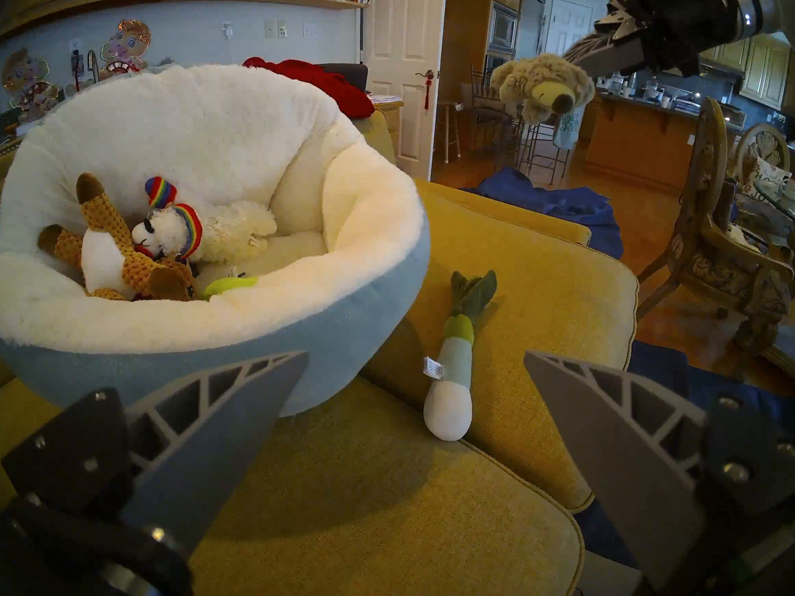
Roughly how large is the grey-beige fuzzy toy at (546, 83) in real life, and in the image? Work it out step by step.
True size ~ 7.7 cm
Opposite edges: (502, 100), (583, 70)
Size in pixels = sqrt((583 - 502)**2 + (100 - 70)**2) = 86 px
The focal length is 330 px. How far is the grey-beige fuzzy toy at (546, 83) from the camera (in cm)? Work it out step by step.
Distance = focal length * true size / size in pixels = 330 * 7.7 / 86 = 29.5 cm
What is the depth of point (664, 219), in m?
2.780
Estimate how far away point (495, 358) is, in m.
0.435
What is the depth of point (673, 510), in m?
0.048
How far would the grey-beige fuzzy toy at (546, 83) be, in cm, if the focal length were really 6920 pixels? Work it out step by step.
Distance = focal length * true size / size in pixels = 6920 * 7.7 / 86 = 619.6 cm
